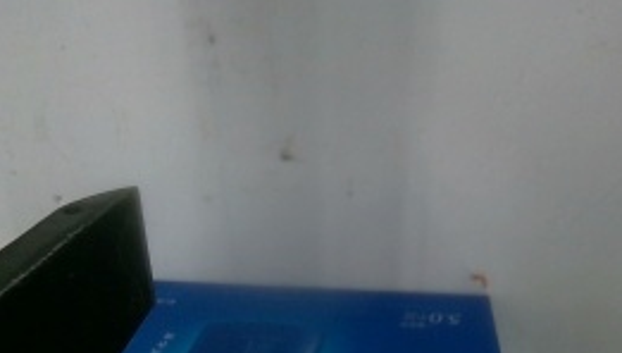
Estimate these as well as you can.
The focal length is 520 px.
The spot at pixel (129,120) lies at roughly 31.7 centimeters from the camera.
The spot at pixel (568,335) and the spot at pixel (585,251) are 5.7 centimeters apart.
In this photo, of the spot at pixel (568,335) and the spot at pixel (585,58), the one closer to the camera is the spot at pixel (585,58).
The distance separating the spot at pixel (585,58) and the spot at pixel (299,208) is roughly 17.6 centimeters.
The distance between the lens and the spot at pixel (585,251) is 28.5 centimeters.
